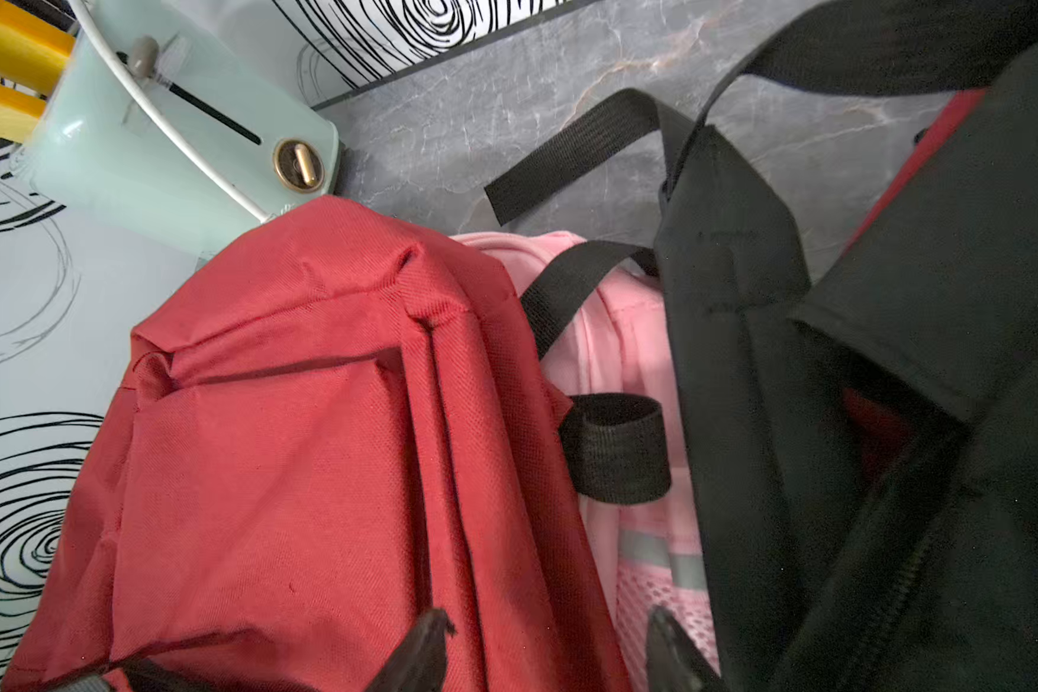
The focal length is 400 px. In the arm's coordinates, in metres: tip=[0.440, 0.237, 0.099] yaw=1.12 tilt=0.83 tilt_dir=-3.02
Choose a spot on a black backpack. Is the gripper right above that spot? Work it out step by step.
Black backpack: at (974, 369)
Where the gripper would land: (632, 537)
Gap right in the image ≈ 0.085 m
Gap up in the image ≈ 0.045 m
Image right, in the arm's axes = (cos(yaw), sin(yaw)) = (cos(1.12), sin(1.12)) = (0.436, 0.900)
Image up, in the arm's axes = (-sin(yaw), cos(yaw)) = (-0.900, 0.436)
Move = gap right · image right + gap up · image up = 0.085 · (0.436, 0.900) + 0.045 · (-0.900, 0.436) = (-0.003, 0.096) m
Target = tip + move = (0.440, 0.237) + (-0.003, 0.096) = (0.437, 0.333) m
Length of the move = √((-0.003)² + 0.096²) = 0.096 m
Lined up (within 0.02 m)? 0.096 ≥ 0.02, so no
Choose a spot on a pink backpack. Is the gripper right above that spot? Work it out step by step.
Pink backpack: at (636, 344)
Where the gripper would land: (632, 537)
Gap right in the image ≈ 0.004 m
Gap up in the image ≈ 0.067 m
Image right, in the arm's axes = (cos(yaw), sin(yaw)) = (cos(1.12), sin(1.12)) = (0.436, 0.900)
Image up, in the arm's axes = (-sin(yaw), cos(yaw)) = (-0.900, 0.436)
Move = gap right · image right + gap up · image up = 0.004 · (0.436, 0.900) + 0.067 · (-0.900, 0.436) = (-0.059, 0.033) m
Target = tip + move = (0.440, 0.237) + (-0.059, 0.033) = (0.381, 0.270) m
Length of the move = √((-0.059)² + 0.033²) = 0.068 m
Lined up (within 0.02 m)? 0.068 ≥ 0.02, so no
